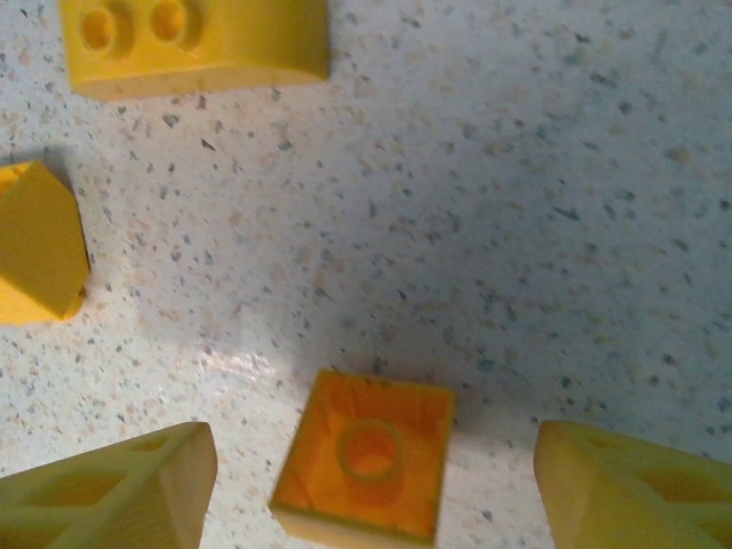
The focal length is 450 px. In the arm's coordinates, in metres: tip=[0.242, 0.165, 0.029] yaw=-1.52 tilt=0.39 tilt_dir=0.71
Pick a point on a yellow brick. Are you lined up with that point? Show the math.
Yellow brick: at (130, 48)
Spot straight below the gripper: (374, 444)
Gap right in the image ≈ -0.050 m
Gap up in the image ≈ 0.082 m
Image right, in the arm's axes = (cos(yaw), sin(yaw)) = (cos(-1.52), sin(-1.52)) = (0.051, -0.999)
Image up, in the arm's axes = (-sin(yaw), cos(yaw)) = (0.999, 0.051)
Move = gap right × image right + gap up × image up = -0.050 × (0.051, -0.999) + 0.082 × (0.999, 0.051) = (0.079, 0.054) m
Goal = tip + move = (0.242, 0.165) + (0.079, 0.054) = (0.321, 0.219) m
Length of the move = √(0.079² + 0.054²) = 0.096 m
Lined up (within 0.02 m)? 0.096 ≥ 0.02, so no
